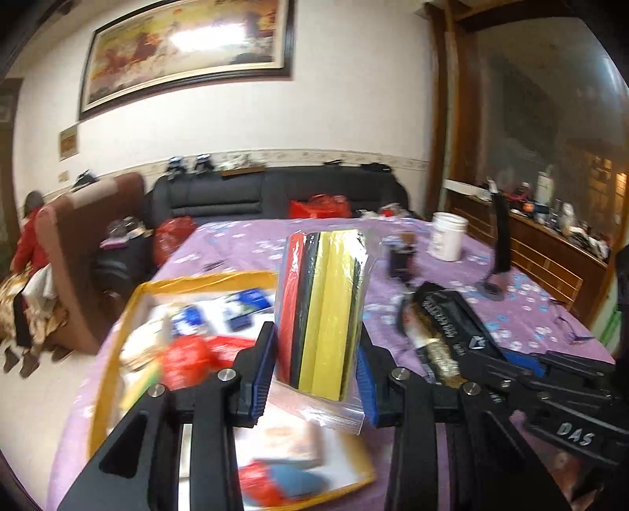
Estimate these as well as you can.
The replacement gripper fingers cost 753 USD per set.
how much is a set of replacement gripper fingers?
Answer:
A set costs 753 USD.
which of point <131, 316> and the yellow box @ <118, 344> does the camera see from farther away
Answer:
Of point <131, 316> and the yellow box @ <118, 344>, the one with the larger depth is point <131, 316>.
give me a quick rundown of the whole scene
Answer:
A black gripper is holding up a clear plastic packet of coloured strips over a table with a purple patterned cloth. The table has a yellow-edged tray full of packaged items, a white tub and some dark objects. Behind it are a black sofa, a brown armchair, a framed picture on the wall and a person in red at the left.
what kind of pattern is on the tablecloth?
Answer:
A floral-looking print on purple
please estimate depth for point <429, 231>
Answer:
Along the camera's viewing axis, point <429, 231> is 27.6 inches out.
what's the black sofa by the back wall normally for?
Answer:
Sitting on
